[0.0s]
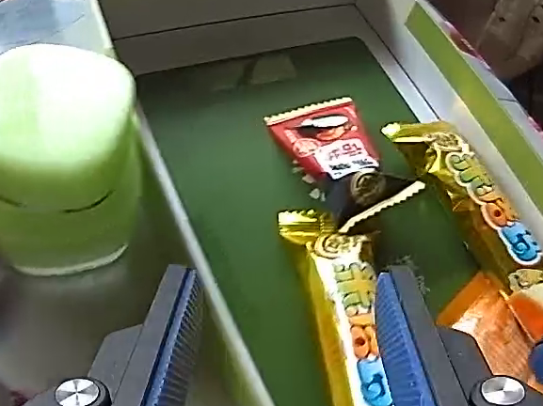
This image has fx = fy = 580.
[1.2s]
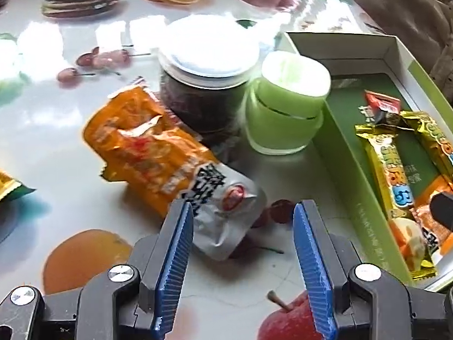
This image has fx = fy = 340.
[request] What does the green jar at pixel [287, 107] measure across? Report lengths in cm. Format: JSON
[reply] {"answer_cm": 5.4}
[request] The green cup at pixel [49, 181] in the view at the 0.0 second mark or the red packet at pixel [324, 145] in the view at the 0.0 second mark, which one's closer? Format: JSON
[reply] {"answer": "green cup"}
